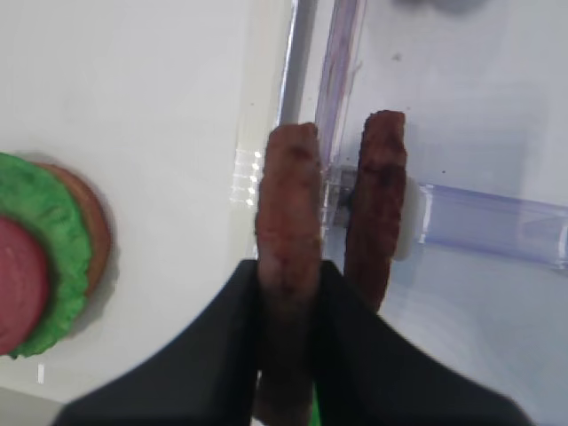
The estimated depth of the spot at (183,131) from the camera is 25.4 centimeters.
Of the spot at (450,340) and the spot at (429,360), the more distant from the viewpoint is the spot at (450,340).
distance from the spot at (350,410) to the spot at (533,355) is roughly 23.1 centimeters
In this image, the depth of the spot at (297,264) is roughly 10.1 centimeters.
